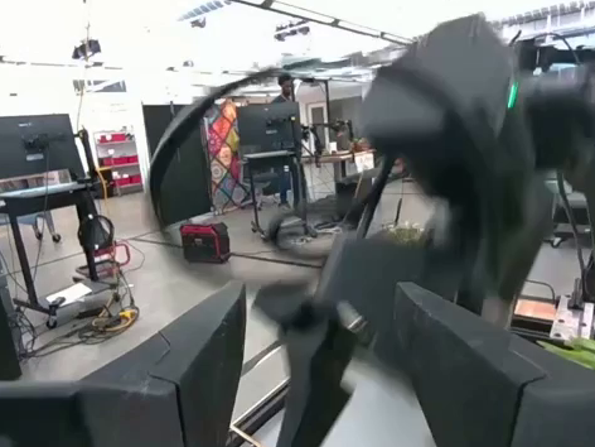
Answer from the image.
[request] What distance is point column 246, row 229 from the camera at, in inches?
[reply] Around 193.5 inches.
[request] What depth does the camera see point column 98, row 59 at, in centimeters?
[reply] Somewhere near 502.3 centimeters.
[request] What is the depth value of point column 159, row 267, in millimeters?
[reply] It's about 3926 millimeters away.
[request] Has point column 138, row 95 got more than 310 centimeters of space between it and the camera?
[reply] Yes
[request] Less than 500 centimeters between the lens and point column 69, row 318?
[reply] Yes
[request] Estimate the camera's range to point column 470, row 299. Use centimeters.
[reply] Looks like 18.9 centimeters.
